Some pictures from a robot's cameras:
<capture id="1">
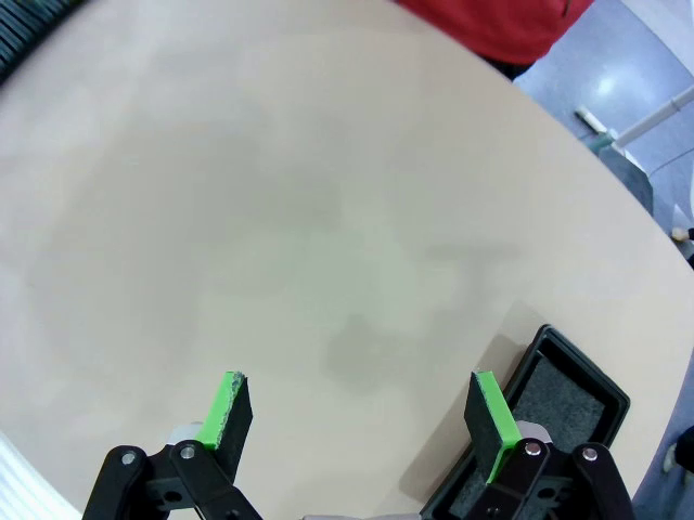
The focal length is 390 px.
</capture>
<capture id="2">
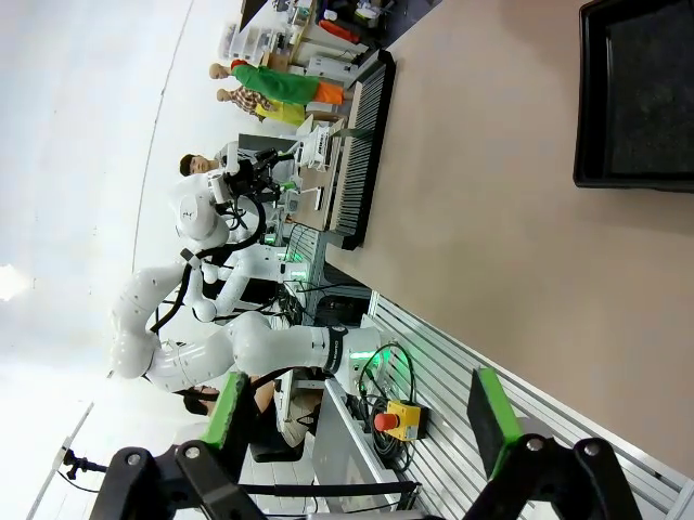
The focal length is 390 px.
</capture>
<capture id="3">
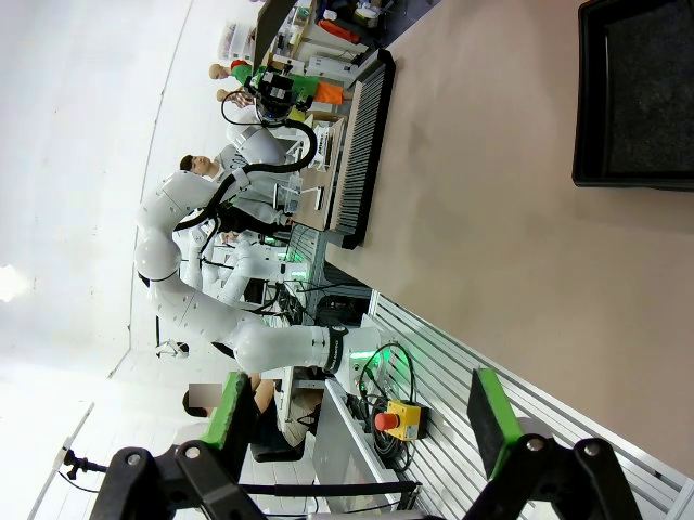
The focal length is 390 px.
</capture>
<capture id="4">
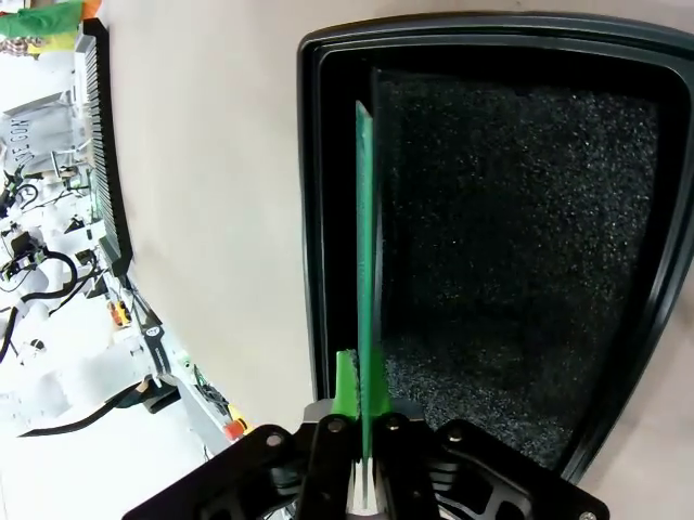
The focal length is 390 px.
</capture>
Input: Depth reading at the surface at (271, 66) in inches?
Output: roughly 7.7 inches
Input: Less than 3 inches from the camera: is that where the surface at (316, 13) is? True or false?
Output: false
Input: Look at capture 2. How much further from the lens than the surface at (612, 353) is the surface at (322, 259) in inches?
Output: roughly 73.1 inches
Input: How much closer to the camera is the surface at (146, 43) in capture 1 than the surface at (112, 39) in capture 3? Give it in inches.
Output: 143.4 inches
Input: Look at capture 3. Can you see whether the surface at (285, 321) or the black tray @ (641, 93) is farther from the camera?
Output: the surface at (285, 321)
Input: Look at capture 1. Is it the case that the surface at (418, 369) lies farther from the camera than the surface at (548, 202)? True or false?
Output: false
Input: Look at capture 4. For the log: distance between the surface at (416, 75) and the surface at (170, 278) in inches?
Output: roughly 17.9 inches
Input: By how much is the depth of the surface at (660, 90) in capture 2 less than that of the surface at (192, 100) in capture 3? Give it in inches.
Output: 174.3 inches
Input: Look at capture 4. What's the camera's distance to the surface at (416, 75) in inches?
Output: roughly 4.9 inches
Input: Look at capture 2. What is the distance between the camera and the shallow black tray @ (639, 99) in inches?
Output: roughly 9.2 inches
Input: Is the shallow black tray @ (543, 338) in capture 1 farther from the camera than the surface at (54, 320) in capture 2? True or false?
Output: false
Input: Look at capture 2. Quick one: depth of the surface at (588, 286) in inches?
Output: roughly 11.7 inches
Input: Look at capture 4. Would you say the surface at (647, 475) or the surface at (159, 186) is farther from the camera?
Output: the surface at (159, 186)
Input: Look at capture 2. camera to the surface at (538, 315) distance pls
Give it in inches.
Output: roughly 13.9 inches
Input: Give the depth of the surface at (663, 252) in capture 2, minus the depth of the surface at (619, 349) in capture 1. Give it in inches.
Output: -3.9 inches
